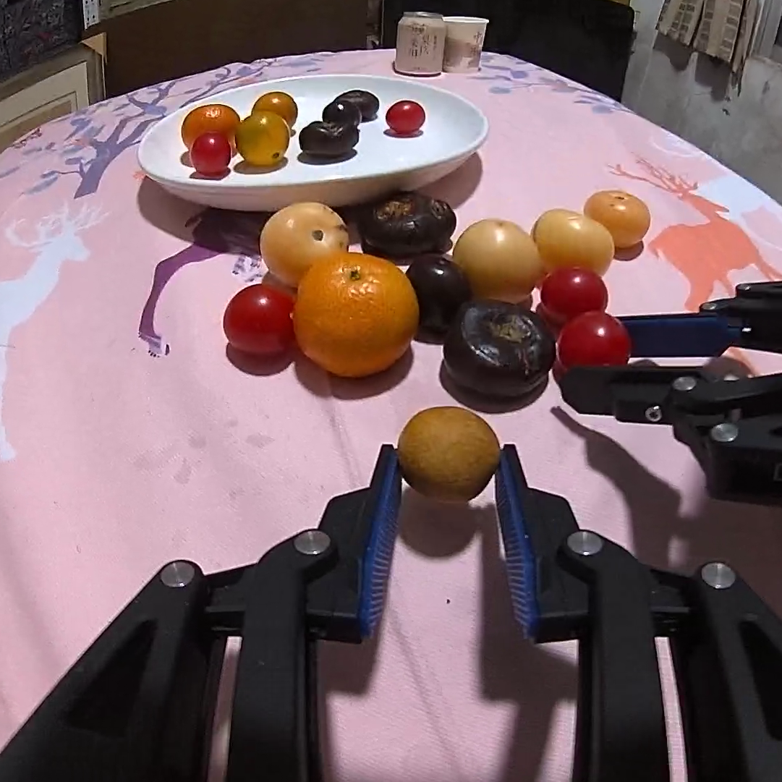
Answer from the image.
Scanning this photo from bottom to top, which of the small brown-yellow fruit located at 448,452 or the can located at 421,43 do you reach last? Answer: the can
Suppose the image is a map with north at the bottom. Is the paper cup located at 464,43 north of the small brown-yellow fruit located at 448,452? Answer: no
